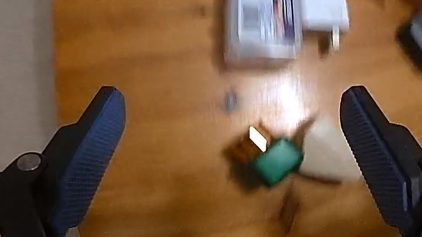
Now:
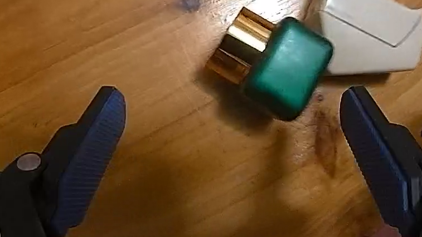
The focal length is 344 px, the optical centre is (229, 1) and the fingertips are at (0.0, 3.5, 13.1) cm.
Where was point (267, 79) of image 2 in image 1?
[262, 165]
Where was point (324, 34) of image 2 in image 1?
[303, 148]
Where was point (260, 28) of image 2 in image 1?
[266, 134]
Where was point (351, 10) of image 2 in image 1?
[325, 138]
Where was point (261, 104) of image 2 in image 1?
[255, 177]
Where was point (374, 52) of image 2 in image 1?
[332, 166]
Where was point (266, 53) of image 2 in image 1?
[265, 151]
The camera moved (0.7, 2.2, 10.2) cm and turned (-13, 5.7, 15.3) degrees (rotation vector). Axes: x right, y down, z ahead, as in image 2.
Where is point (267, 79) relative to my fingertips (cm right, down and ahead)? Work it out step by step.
Same point in image 1: (262, 165)
Lens distortion: too large to triangulate
Depth by eye ≈ 12.4 cm
Right of the camera = (x − centre x) × depth ÷ focal length = (267 − 229) × 12.4 ÷ 344 = 1.4 cm
Down from the camera = (y − centre y) × depth ÷ focal length = (79 − 1) × 12.4 ÷ 344 = 2.8 cm
From the fingertips = (right, down, depth) − fingertips = (1.4, 2.8, 12.4) − (0.0, 3.5, 13.1) = (1.4, -0.7, -0.7) cm
Between the fingers? yes
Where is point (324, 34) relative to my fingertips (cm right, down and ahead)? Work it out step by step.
Same point in image 1: (303, 148)
Lens distortion: too large to triangulate
Depth by eye ≈ 14.5 cm
Right of the camera ≈ 4.2 cm
Down from the camera ≈ 1.4 cm
From the fingertips = (right, down, depth) − fingertips = (4.2, 1.4, 14.5) − (0.0, 3.5, 13.1) = (4.2, -2.1, 1.4) cm
Between the fingers? no
